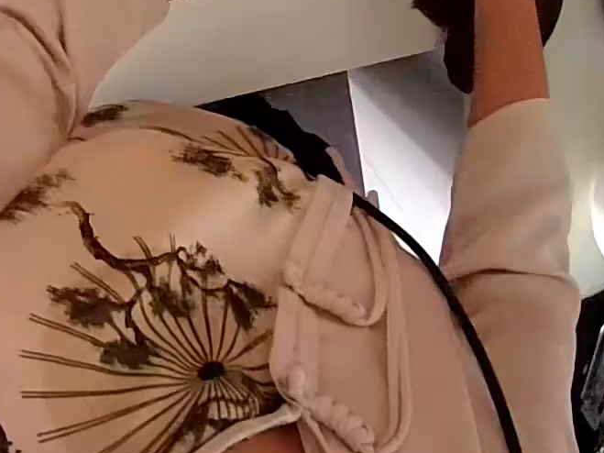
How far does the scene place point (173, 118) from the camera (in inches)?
15.39

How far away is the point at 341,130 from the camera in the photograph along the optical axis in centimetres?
135.6

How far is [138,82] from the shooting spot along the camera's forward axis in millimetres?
489

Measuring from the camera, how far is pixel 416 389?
22.4cm
